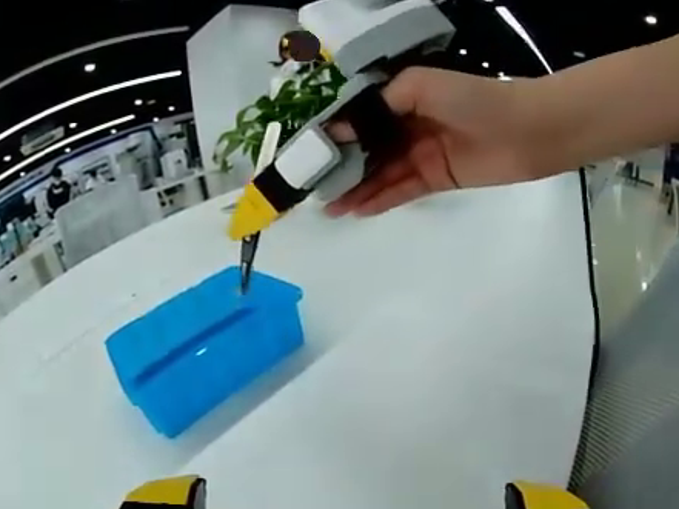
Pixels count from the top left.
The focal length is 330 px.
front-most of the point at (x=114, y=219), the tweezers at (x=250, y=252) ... the tweezers at (x=250, y=252)
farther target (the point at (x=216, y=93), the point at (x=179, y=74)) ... the point at (x=179, y=74)
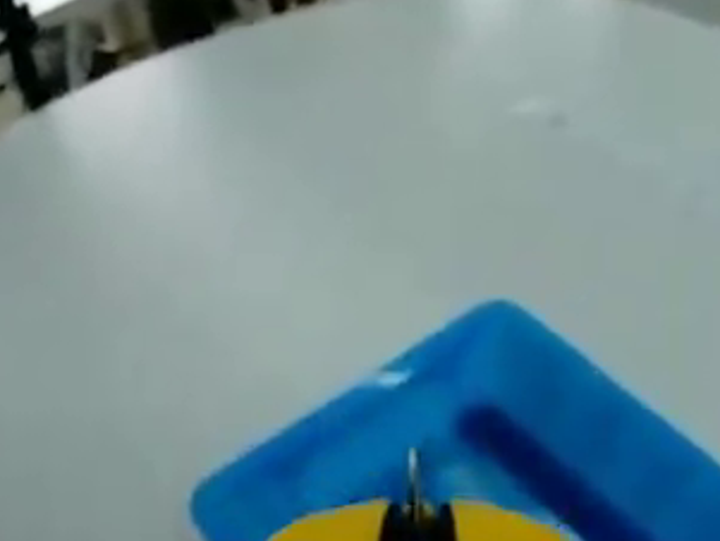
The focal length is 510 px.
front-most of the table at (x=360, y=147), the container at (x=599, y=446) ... the container
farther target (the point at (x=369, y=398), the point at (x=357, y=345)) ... the point at (x=357, y=345)
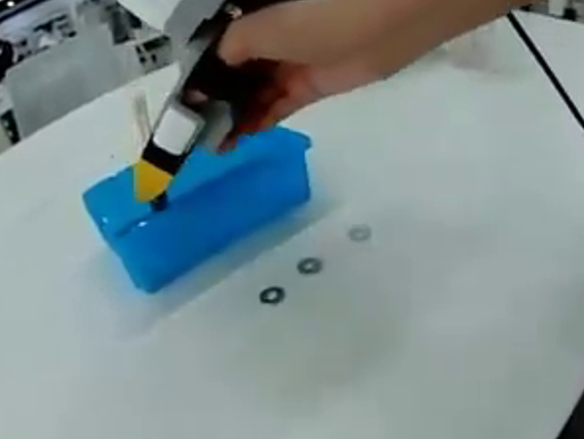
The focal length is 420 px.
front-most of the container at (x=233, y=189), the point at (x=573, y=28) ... the container at (x=233, y=189)
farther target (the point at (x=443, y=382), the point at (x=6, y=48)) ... the point at (x=6, y=48)
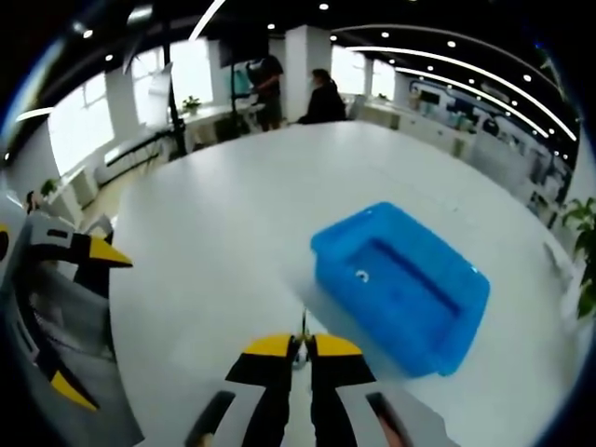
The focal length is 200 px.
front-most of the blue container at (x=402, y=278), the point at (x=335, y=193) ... the blue container at (x=402, y=278)
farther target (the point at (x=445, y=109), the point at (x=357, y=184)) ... the point at (x=445, y=109)
